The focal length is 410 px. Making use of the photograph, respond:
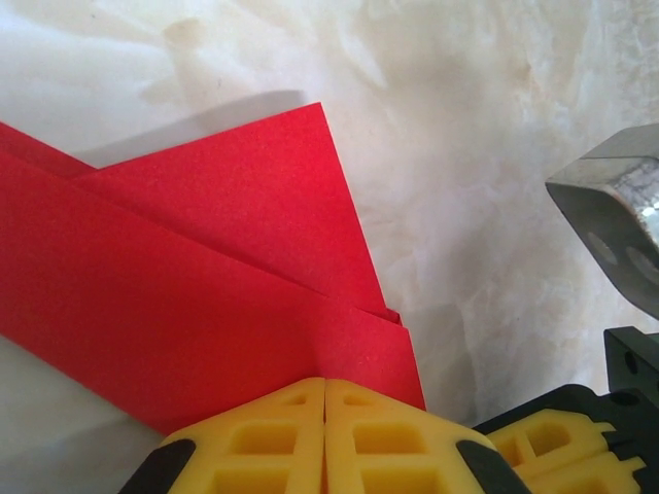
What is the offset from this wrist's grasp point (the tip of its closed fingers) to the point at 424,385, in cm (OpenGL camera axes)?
(3.0, -0.6, -2.7)

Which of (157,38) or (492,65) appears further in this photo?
(492,65)

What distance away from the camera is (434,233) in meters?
0.123

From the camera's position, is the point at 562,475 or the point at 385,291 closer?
the point at 562,475

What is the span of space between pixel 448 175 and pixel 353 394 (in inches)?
3.03

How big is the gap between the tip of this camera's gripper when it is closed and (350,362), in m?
0.010

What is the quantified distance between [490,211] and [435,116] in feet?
0.135

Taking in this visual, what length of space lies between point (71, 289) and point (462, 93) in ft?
0.405

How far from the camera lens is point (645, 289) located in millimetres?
85

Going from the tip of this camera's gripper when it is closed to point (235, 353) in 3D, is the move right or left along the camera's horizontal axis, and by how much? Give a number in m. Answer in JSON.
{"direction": "left", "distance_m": 0.018}

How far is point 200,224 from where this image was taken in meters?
0.077

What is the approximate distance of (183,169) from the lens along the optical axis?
0.075 meters

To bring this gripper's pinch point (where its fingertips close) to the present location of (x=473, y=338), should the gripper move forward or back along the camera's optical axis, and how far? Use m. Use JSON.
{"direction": "forward", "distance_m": 0.042}

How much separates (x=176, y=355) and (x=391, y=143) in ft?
0.252

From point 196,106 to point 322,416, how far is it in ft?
0.208

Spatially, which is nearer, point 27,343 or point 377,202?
point 27,343

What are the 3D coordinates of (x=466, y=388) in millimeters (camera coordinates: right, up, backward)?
(48, -46, -134)

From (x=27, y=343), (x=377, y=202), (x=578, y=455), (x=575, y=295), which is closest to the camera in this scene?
(x=27, y=343)

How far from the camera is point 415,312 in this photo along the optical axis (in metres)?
0.118

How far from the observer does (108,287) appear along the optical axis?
66 mm

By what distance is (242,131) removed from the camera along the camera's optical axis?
0.268 feet

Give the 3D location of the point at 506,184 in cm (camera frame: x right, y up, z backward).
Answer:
(6.7, 2.4, -14.8)

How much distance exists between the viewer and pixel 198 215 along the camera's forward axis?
0.076 meters

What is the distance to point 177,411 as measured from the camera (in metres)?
0.074

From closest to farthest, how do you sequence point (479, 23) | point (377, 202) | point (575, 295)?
point (377, 202)
point (479, 23)
point (575, 295)

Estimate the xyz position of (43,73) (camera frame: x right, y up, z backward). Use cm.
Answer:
(-4.5, 2.8, -6.4)
